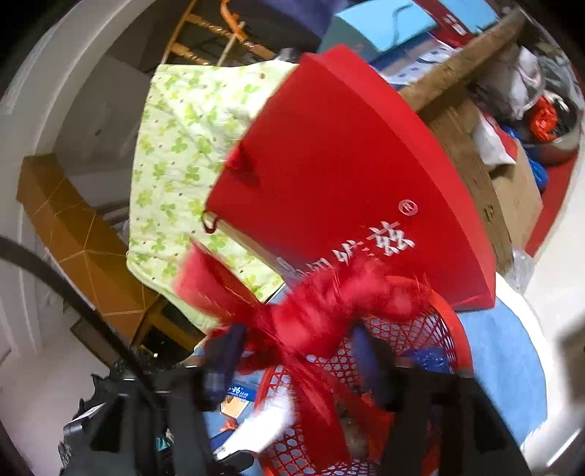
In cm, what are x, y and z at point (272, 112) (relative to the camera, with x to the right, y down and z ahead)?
(-1.5, -9.8, 12.7)

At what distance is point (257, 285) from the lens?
1.029m

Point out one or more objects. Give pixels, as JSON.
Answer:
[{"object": "red ribbon", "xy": [329, 304]}]

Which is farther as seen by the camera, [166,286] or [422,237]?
[166,286]

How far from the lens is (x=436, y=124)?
27.5cm

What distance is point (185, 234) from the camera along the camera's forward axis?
113.5 centimetres

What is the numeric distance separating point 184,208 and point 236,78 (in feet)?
2.489

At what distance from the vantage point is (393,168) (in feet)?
0.433

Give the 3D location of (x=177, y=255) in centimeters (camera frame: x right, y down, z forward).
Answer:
(-67.2, -1.7, 115.6)

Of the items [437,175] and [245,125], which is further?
[245,125]

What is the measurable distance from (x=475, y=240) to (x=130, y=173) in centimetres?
424.9

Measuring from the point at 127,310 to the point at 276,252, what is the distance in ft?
4.481

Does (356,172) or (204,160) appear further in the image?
(204,160)

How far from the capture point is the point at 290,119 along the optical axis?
0.420 ft

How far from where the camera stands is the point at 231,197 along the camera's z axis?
0.660 ft

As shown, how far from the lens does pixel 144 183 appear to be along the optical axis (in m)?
1.063

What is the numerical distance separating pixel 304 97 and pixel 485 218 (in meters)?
0.468

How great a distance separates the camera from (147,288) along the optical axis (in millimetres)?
1227
